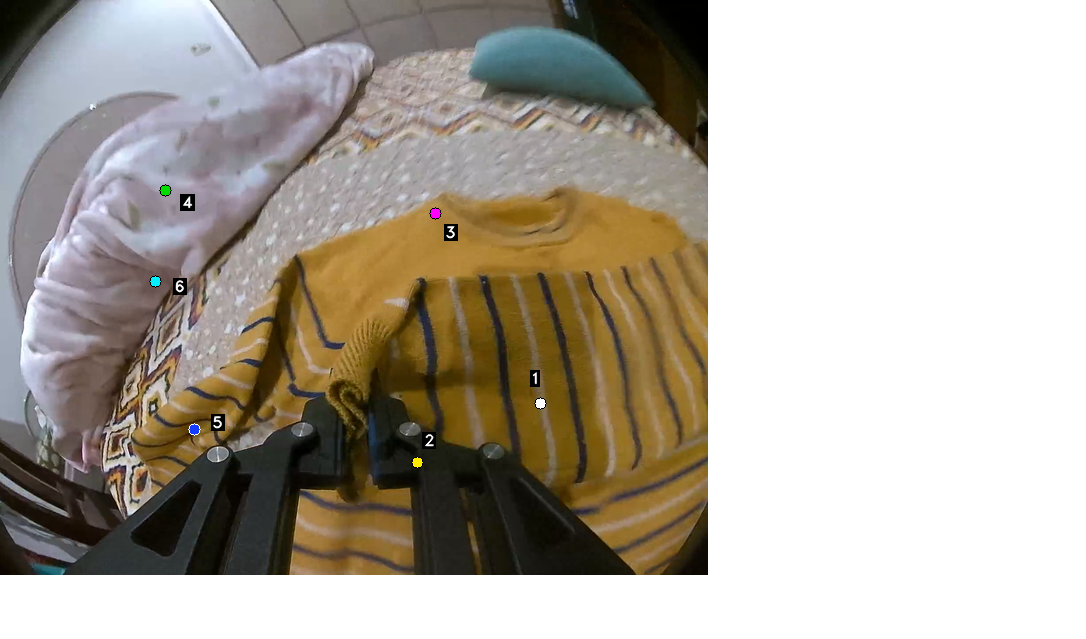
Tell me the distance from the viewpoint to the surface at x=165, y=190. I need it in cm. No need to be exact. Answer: 31 centimetres.
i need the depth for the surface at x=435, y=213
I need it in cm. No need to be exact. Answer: The surface at x=435, y=213 sits about 23 centimetres away.
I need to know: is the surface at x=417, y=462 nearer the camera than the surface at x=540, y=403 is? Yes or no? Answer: Yes
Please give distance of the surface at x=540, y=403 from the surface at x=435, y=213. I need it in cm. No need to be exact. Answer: Just about 18 centimetres.
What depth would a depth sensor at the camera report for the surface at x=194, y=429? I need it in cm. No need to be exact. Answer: 20 centimetres, roughly.
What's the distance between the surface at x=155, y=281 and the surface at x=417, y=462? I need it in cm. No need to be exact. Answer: ~50 centimetres
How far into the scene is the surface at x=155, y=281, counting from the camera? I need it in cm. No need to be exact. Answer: The camera is 39 centimetres from the surface at x=155, y=281.
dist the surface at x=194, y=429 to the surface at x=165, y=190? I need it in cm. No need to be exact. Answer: About 34 centimetres, straight-line.
